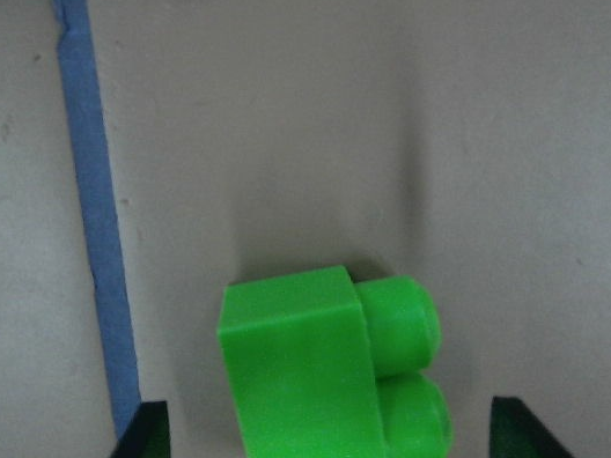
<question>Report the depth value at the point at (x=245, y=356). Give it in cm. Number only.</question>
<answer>13.6</answer>
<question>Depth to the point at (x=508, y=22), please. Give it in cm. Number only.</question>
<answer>14.9</answer>
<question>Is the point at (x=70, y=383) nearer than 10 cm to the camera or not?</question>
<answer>No</answer>
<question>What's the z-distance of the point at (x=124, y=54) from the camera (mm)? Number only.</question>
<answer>146</answer>
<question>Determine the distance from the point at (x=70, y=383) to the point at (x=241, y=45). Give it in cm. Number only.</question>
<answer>12.0</answer>
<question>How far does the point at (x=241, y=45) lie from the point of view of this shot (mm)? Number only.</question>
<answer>147</answer>
